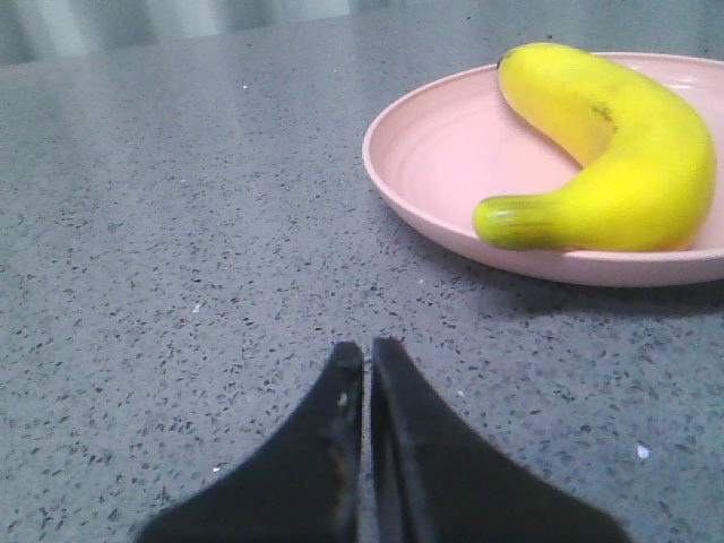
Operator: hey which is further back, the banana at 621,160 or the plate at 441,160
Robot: plate
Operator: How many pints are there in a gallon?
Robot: There are 8 pints in a gallon.
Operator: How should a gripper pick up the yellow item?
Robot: Gently, around its middle
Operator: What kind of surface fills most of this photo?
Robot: A speckled dark grey countertop
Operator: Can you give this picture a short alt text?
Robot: Yellow banana on a pink plate
